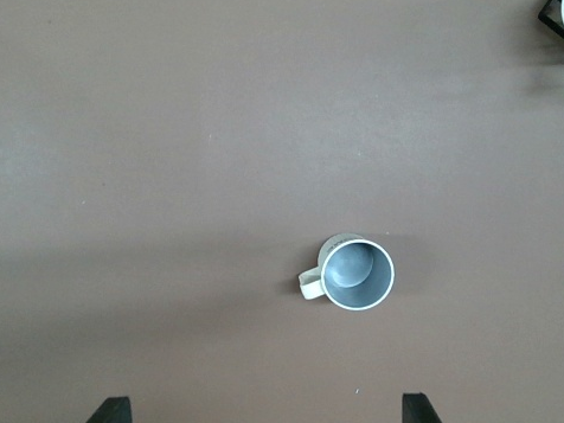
(1) How far into the scene is the cup located at column 356, row 275, counting from the camera?
a) 43 cm
b) 85 cm
c) 61 cm
Solution: c
(2) How far away does the surface at column 19, row 186 sit from the point where this was shot?
a) 36 cm
b) 60 cm
Solution: b
(3) Please determine how far apart the surface at column 166, row 293 and the cup located at column 356, row 275 are.
a) 25 cm
b) 15 cm
Solution: a
(4) distance camera the surface at column 166, row 293
a) 111 cm
b) 200 cm
c) 362 cm
d) 61 cm
Solution: d
